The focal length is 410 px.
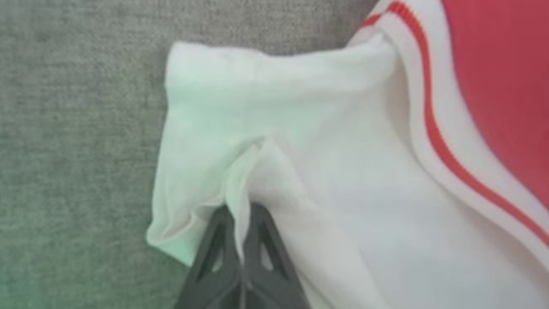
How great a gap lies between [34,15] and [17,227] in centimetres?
4.3

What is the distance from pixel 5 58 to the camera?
7.8 centimetres

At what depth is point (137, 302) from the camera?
0.09m

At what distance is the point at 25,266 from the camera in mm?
80

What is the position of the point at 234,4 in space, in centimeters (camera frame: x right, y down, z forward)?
(-0.9, -3.3, 9.1)

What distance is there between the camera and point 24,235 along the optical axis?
80 mm

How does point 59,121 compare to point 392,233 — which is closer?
point 59,121

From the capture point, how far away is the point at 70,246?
0.270 feet

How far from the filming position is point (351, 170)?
0.354ft

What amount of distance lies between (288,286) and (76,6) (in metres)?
0.07

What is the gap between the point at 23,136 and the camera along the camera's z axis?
79mm

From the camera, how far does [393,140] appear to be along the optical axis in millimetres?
111

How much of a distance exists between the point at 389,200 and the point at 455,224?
1.9 centimetres

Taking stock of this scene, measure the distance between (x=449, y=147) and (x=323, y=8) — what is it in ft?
0.16

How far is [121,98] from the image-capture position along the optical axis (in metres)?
0.08

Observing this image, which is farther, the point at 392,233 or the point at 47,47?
the point at 392,233

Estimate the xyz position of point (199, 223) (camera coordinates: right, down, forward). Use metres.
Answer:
(-0.016, 0.015, 0.089)

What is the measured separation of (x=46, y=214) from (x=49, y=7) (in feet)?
0.14

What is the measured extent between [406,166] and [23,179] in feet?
0.30

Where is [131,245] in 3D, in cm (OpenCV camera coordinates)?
(-3.0, 1.9, 8.5)
